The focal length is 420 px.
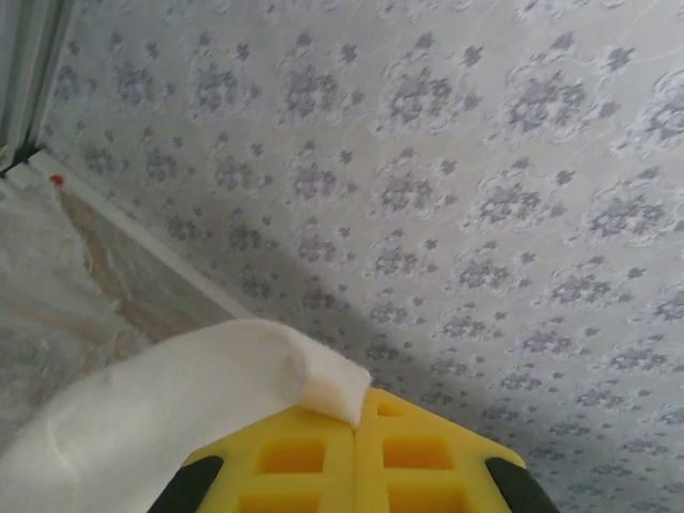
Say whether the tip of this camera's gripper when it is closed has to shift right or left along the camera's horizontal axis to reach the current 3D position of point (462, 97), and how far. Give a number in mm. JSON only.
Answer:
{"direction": "right", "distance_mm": 81}

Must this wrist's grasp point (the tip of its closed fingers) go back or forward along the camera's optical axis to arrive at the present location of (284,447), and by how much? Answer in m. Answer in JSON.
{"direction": "back", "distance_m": 0.022}

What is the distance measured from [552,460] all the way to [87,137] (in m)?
0.74

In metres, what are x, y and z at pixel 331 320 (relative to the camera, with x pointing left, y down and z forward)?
(0.020, 0.080, 0.535)

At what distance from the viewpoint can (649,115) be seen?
27.1cm

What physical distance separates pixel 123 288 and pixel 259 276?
0.497 feet

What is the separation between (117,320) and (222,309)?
4.96 inches

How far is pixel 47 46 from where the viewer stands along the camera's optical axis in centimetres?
36.7

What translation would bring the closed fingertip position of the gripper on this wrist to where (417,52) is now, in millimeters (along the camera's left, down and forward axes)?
(-47, -176, 195)

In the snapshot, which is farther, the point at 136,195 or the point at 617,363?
the point at 136,195

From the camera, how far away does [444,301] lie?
0.45 metres

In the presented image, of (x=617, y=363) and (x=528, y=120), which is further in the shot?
(x=617, y=363)

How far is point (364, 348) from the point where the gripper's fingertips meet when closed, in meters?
0.47

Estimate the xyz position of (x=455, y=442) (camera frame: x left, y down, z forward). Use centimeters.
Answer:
(-1.7, 3.0, 6.7)

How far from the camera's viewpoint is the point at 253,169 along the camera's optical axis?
1.325ft

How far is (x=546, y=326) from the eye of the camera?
0.43 meters

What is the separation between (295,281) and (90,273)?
223 mm

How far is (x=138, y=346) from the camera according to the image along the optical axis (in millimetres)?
454

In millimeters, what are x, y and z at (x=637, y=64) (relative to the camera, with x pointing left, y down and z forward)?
(-178, -118, 254)

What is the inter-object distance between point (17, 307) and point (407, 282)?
1.254 feet

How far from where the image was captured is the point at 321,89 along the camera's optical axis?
32.8 cm

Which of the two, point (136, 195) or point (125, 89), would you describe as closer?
point (125, 89)

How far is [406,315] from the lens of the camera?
0.48 metres

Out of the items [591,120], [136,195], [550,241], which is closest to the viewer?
[591,120]

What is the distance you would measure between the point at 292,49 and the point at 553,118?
0.20 m

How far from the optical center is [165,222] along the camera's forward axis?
502 millimetres

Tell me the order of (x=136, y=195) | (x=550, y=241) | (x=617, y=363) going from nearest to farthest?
(x=550, y=241)
(x=617, y=363)
(x=136, y=195)
